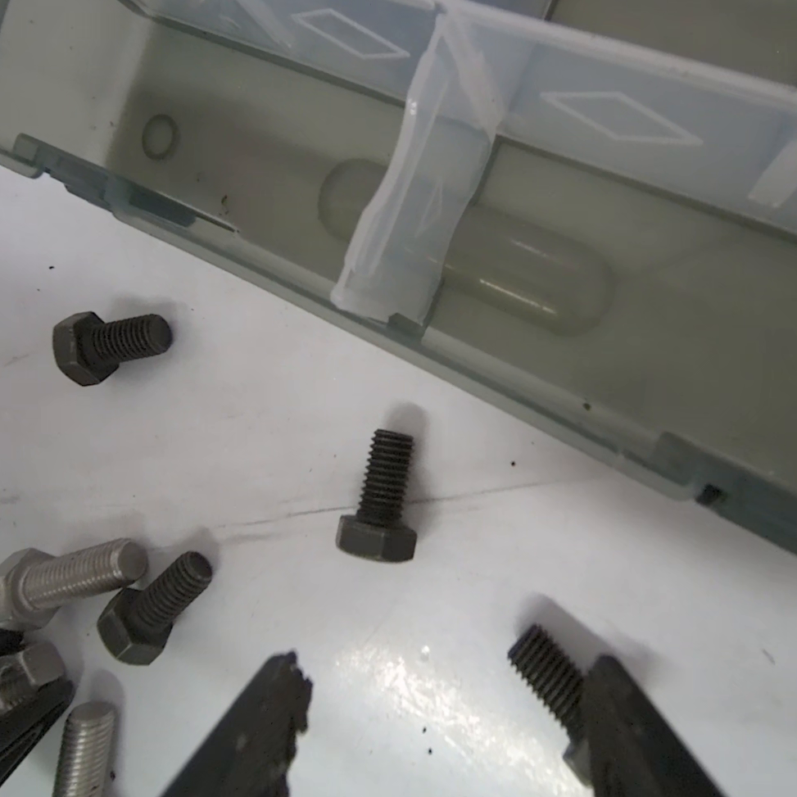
<question>Would you say the short black screw at (x=547, y=674) is left or right of the gripper?
(A) left
(B) right</question>
<answer>(B)</answer>
<question>How far is the short black screw at (x=547, y=674) beyond where the jaws currently end, along the gripper axis?
(A) 9.0 cm
(B) 2.0 cm
(C) 3.3 cm
(D) 5.4 cm</question>
<answer>(C)</answer>
